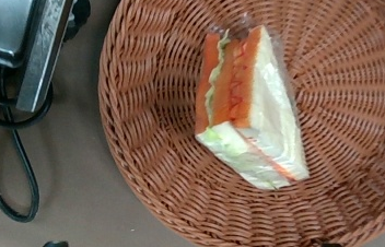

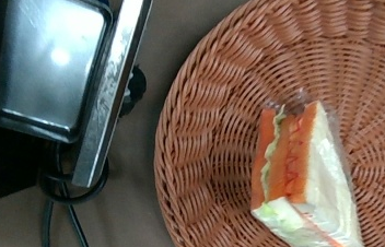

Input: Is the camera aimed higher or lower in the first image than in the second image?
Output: lower
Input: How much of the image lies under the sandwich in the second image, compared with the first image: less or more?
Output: less
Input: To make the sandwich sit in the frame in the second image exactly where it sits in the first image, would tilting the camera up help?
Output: no
